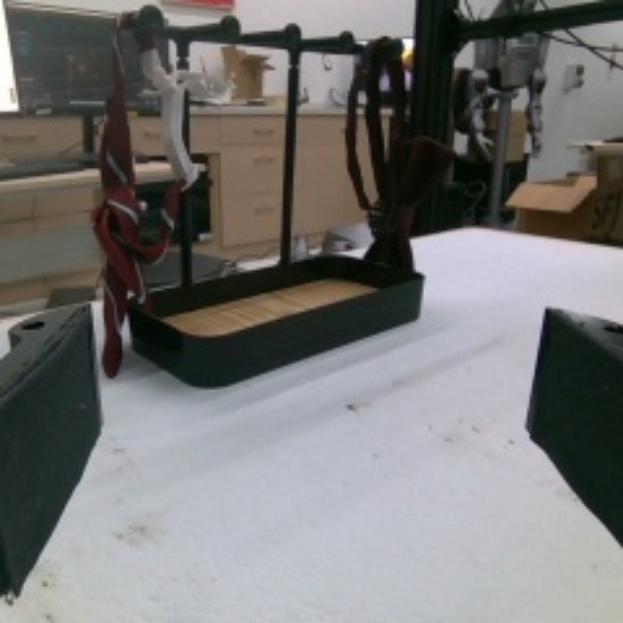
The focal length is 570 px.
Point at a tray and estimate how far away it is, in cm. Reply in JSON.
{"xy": [201, 317], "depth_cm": 38.8}
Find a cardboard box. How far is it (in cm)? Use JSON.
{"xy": [582, 206], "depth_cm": 209.3}
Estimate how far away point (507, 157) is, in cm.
346.1
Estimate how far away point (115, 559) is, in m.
0.190
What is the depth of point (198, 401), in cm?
29.5
